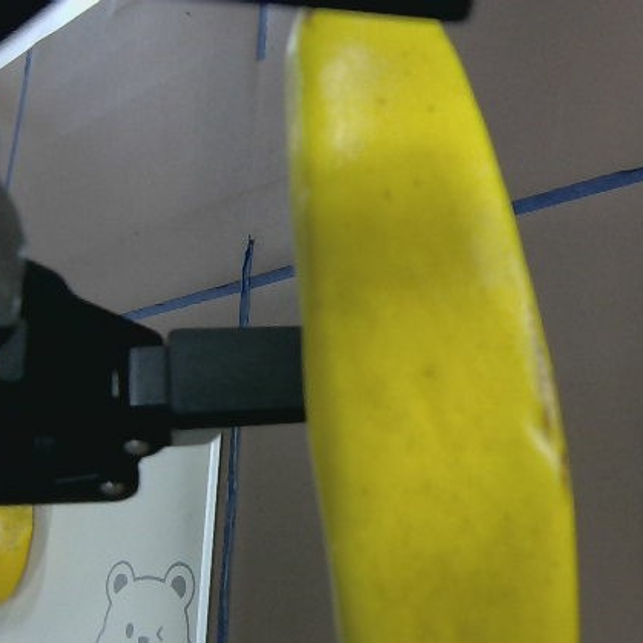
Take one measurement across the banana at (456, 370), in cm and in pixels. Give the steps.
Real size ≈ 4.3 cm
Endpoints: (305, 390), (549, 359)
Size in the image = √((549 − 305)² + (390 − 359)²) = 246 px
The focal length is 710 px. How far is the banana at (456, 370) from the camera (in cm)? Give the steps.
Distance from the camera = focal length × real size / size in the image = 710 × 4.3 / 246 = 12.4 cm
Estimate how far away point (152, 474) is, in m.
0.560
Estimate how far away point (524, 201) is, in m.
0.426
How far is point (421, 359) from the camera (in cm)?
11.9
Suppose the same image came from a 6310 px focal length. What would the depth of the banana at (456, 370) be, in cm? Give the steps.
Distance from the camera = focal length × real size / size in the image = 6310 × 4.3 / 246 = 110.3 cm
